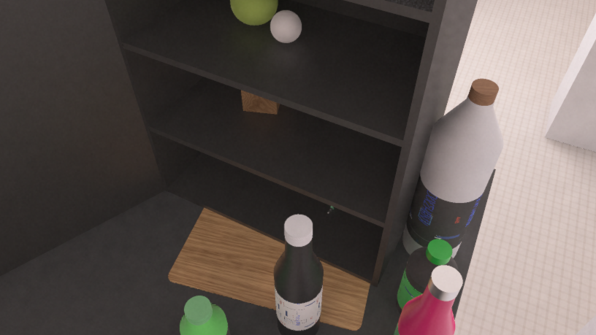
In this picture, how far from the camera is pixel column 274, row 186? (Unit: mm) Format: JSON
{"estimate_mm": 834}
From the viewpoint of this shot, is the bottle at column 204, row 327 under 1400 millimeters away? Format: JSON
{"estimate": true}
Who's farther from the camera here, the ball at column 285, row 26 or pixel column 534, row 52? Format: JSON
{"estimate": "pixel column 534, row 52"}
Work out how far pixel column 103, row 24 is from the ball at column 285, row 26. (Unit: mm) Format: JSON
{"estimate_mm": 224}
